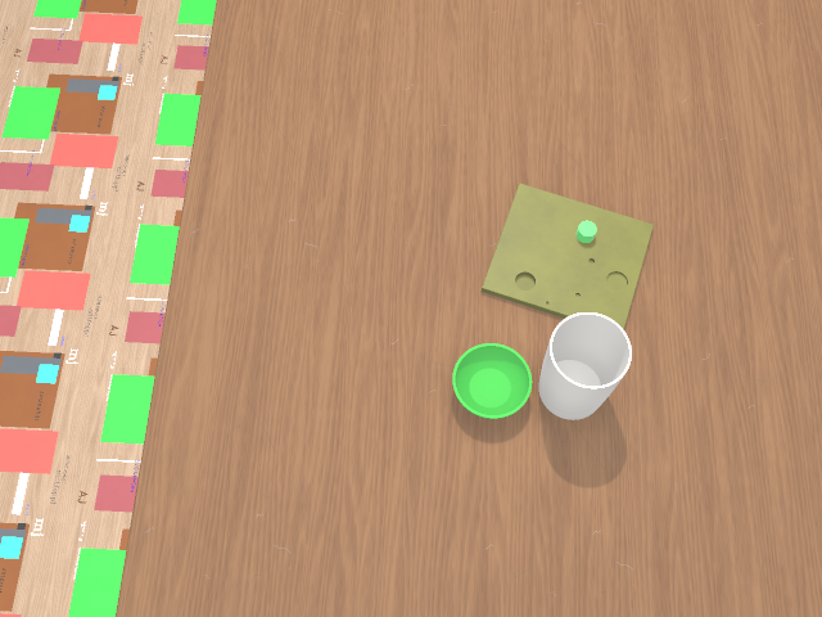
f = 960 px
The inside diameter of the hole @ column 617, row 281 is 25 mm.
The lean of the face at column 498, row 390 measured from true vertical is 90°.
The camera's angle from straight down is 24°.
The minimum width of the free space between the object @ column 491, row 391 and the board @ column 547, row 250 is 73 mm.
